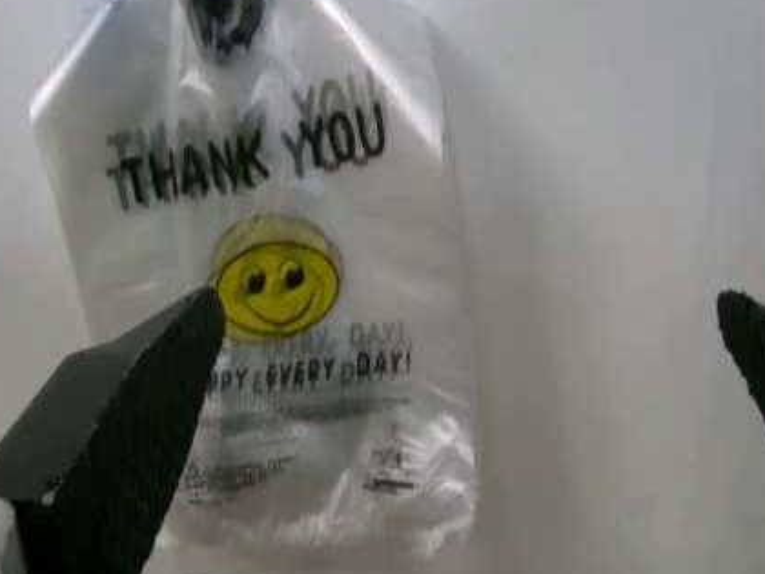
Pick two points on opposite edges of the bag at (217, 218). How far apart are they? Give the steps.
Real size ≈ 32.1 cm
Opposite edges: (66, 239), (451, 186)
Size in pixels = sqrt((451 - 66)^2 + (239 - 186)^2) = 389 px
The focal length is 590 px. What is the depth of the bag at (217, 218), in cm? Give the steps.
Distance = focal length * real size / size in pixels = 590 * 32.1 / 389 = 48.7 cm
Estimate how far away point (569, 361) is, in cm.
53.5
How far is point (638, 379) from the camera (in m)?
0.536
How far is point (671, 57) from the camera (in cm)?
47.0
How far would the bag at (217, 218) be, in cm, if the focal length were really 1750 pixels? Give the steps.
Distance = focal length * real size / size in pixels = 1750 * 32.1 / 389 = 144.4 cm
